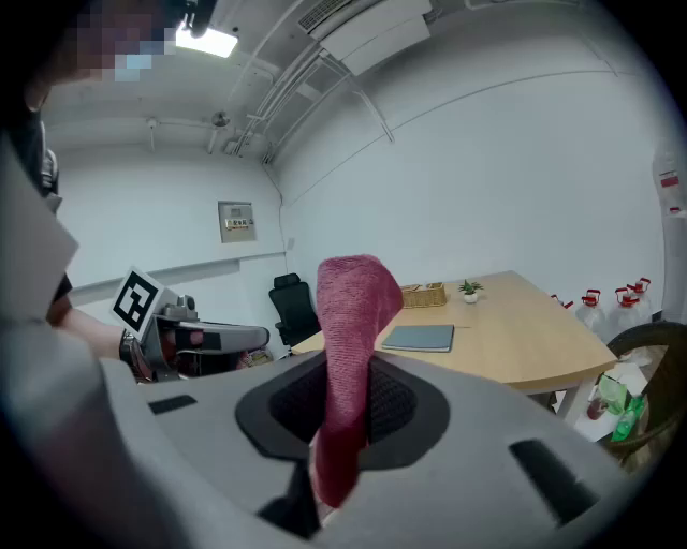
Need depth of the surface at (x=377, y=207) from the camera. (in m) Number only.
1.450
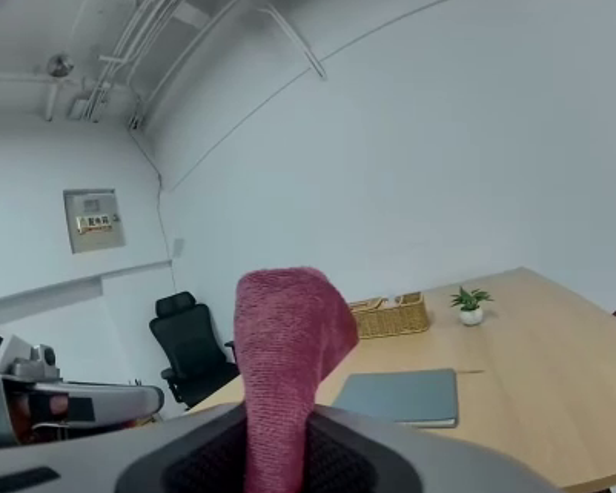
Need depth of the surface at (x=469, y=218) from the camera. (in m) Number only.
1.024
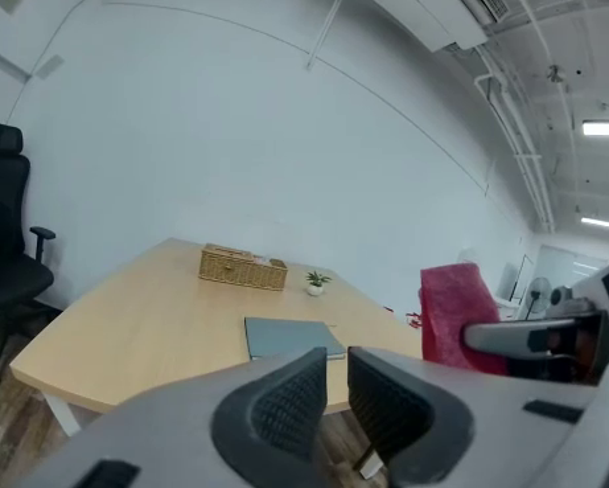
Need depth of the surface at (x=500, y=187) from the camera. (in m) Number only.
2.062
